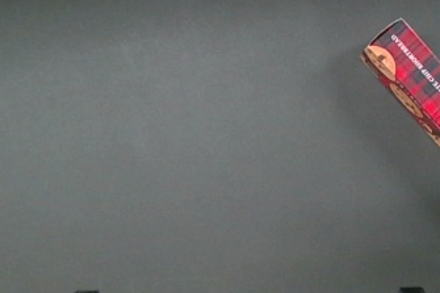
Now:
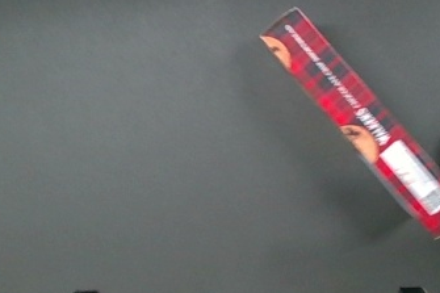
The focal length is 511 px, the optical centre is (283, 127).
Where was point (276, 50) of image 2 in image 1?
[383, 59]
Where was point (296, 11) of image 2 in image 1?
[400, 21]
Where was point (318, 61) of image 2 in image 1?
[422, 68]
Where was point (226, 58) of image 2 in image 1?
[322, 68]
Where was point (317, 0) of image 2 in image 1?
[409, 12]
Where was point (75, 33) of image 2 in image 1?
[180, 45]
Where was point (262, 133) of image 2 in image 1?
[356, 139]
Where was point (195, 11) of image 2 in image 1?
[292, 23]
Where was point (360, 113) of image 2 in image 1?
out of view
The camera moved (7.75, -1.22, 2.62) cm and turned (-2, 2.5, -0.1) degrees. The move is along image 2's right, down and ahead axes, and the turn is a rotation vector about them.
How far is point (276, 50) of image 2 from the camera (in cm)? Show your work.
Match in image 1: (383, 59)
Lens distortion: small
Without the rotation = (383, 59) rotated by (2, -2.5, 0.1) degrees = (361, 41)
Shift in x = 361 - 276 = 85 px
Pixels from centre = 361 - 283 = 78 px
Depth = (focal length * move right - pixels from centre * move ahead) / shift = (511 * 7.75 - 78 * 2.62) / 85 = (3960.25 - 204.36) / 85 = 3755.89 / 85 = 44.2 cm
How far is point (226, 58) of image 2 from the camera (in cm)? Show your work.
Match in image 1: (322, 68)
Lens distortion: small
Without the rotation = (322, 68) rotated by (2, -2.5, 0.1) degrees = (300, 50)
Shift in x = 300 - 226 = 74 px
Pixels from centre = 300 - 283 = 17 px
Depth = (focal length * move right - pixels from centre * move ahead) / shift = (511 * 7.75 - 17 * 2.62) / 74 = (3960.25 - 44.54) / 74 = 3915.71 / 74 = 52.9 cm
